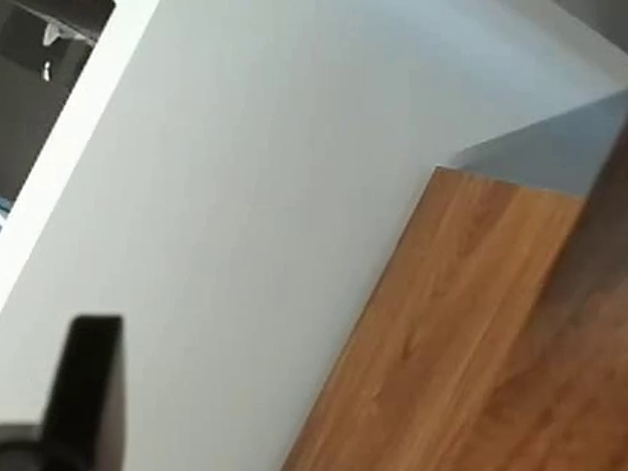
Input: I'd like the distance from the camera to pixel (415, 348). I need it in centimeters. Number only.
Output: 95.8
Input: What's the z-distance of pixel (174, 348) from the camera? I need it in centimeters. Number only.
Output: 99.3
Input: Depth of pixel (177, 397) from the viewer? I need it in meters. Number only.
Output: 1.002
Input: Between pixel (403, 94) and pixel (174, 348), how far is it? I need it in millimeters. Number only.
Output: 315
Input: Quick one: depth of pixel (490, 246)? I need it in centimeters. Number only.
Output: 93.6
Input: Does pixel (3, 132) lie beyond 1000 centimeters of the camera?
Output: no
